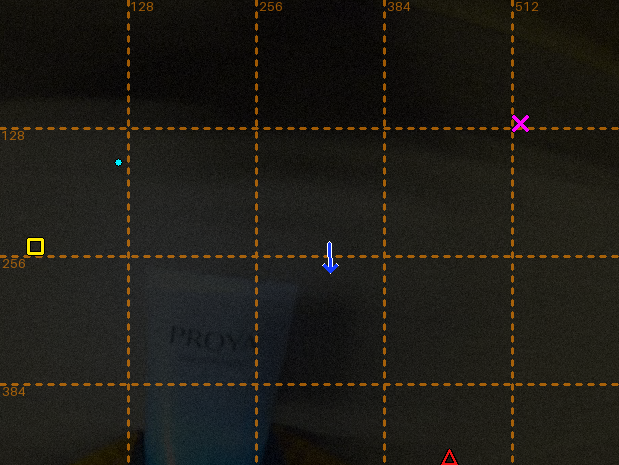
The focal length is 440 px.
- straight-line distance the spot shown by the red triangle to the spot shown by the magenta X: 16.7 centimeters
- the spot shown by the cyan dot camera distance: 14.6 centimeters
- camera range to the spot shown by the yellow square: 13.4 centimeters
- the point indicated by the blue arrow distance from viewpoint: 15.2 centimeters
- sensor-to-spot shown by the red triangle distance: 14.4 centimeters
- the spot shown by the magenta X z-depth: 18.3 centimeters
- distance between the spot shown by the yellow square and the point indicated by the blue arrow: 10.6 centimeters
